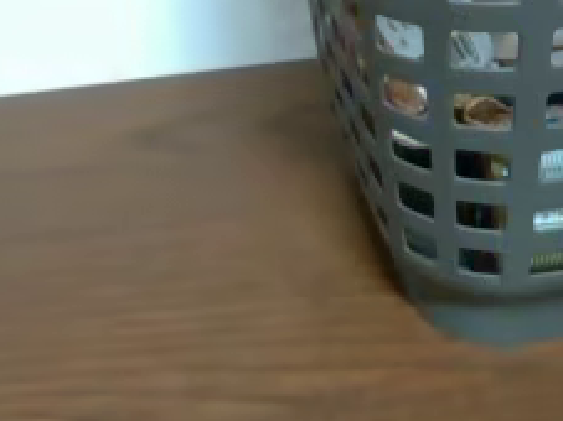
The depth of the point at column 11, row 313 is 39 cm.
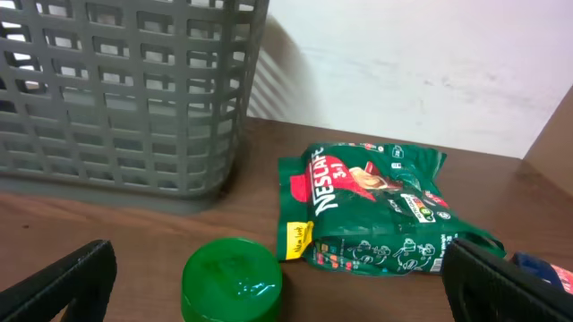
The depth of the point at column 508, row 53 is 54 cm.
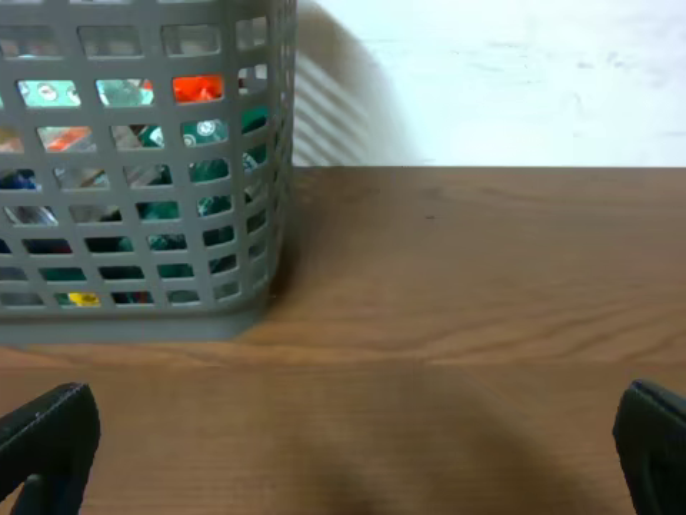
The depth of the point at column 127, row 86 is 24 cm.
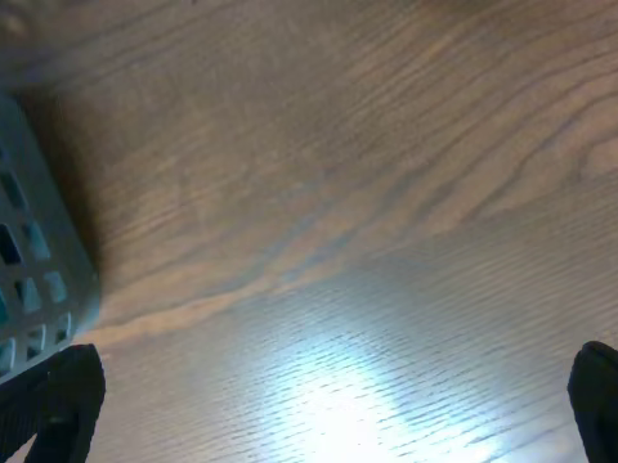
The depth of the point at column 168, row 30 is 30 cm.
